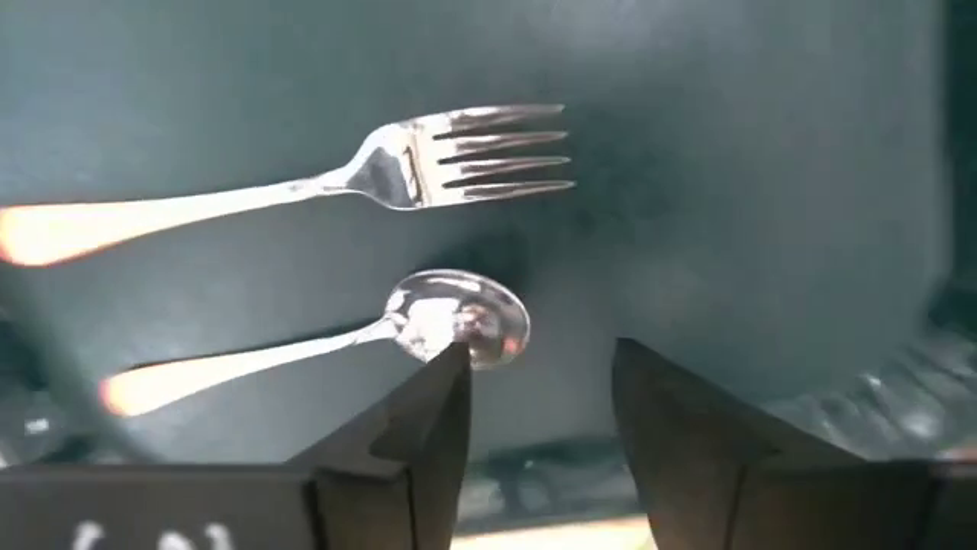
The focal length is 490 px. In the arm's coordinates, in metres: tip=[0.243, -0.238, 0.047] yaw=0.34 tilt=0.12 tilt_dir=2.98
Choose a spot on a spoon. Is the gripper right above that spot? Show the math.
Spoon: at (449, 306)
Where the gripper would land: (540, 289)
Gap right in the picture ≈ -0.027 m
Gap up in the picture ≈ -0.002 m
Picture right, in the arm's axes = (cos(yaw), sin(yaw)) = (cos(0.34), sin(0.34)) = (0.943, 0.333)
Picture up, in the arm's axes = (-sin(yaw), cos(yaw)) = (-0.333, 0.943)
Move = gap right × picture right + gap up × picture up = -0.027 × (0.943, 0.333) + (-0.002) × (-0.333, 0.943) = (-0.025, -0.011) m
Target = tip + move = (0.243, -0.238) + (-0.025, -0.011) = (0.218, -0.249) m
Distance to move = √((-0.025)² + (-0.011)²) = 0.027 m
Lined up (within 0.02 m)? 0.027 ≥ 0.02, so no
